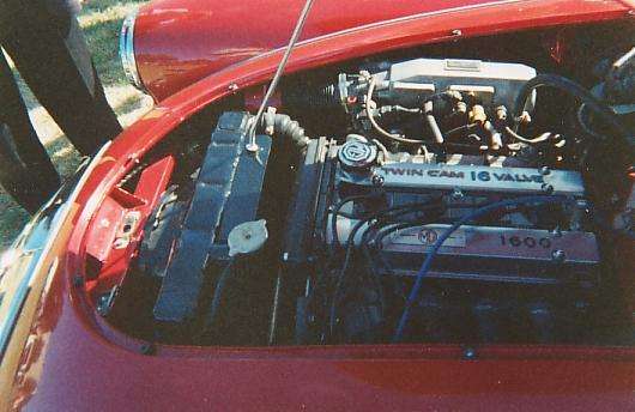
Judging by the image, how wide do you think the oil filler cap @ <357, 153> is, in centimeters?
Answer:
5.8 cm
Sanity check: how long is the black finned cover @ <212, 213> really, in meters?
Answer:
0.416 m
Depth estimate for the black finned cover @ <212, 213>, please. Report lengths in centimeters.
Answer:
151.6 cm
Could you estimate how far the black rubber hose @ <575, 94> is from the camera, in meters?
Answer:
1.419 m
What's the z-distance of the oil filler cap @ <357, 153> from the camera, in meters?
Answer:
1.561 m
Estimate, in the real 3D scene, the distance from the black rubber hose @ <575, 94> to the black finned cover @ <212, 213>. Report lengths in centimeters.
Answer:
68.7 cm
